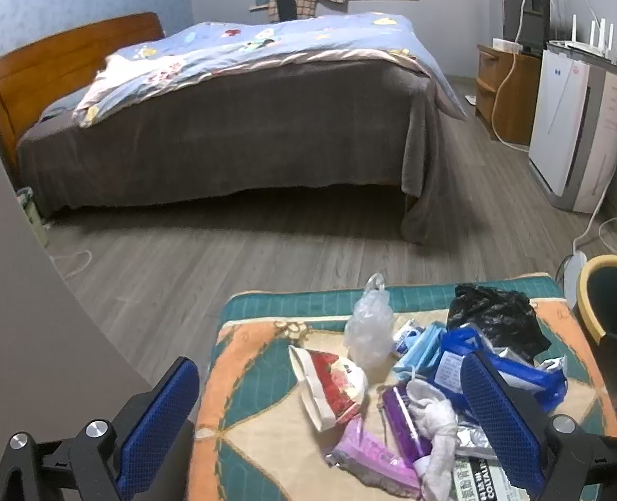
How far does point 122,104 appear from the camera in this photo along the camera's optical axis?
0.90m

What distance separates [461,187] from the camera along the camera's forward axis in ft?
3.52

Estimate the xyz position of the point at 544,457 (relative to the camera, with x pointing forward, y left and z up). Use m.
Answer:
(0.051, -0.056, -0.049)

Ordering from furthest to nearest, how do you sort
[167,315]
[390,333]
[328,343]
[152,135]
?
1. [152,135]
2. [167,315]
3. [328,343]
4. [390,333]

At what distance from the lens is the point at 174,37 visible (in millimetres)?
1850

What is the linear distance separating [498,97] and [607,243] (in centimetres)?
88.8

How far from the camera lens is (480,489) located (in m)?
0.21

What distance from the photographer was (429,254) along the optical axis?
0.82 m

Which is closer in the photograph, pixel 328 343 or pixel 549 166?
pixel 328 343

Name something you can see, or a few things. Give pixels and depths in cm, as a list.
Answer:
- white tissue wad (432, 426): 24.7 cm

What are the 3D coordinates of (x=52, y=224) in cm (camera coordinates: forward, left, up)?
(131.3, 133.3, 15.4)

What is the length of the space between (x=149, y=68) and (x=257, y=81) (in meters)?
0.54

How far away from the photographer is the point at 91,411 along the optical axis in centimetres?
23.1

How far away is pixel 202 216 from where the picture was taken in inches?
43.25

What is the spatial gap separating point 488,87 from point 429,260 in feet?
4.03

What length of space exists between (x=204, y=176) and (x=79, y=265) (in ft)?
1.93

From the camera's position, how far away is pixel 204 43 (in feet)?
5.46

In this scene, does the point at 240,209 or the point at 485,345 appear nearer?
the point at 485,345
